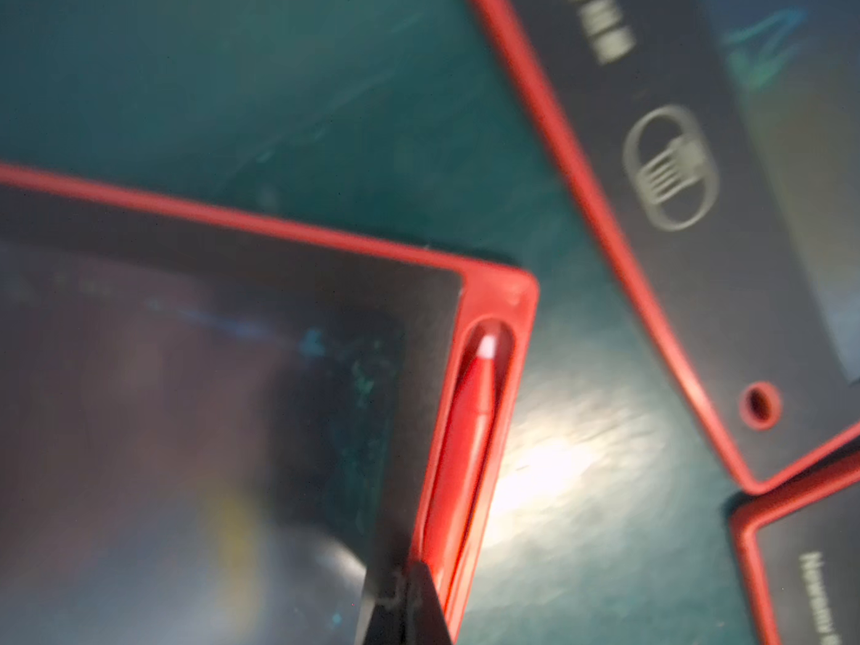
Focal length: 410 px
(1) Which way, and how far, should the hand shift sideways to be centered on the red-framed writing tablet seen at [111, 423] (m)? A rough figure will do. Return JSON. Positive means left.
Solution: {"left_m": 0.06}
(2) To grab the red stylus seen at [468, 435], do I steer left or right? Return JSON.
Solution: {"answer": "right"}
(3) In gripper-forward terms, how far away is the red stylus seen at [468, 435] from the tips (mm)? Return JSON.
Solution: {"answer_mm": 6}
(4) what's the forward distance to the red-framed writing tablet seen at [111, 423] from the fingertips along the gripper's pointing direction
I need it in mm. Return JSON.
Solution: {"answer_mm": 6}
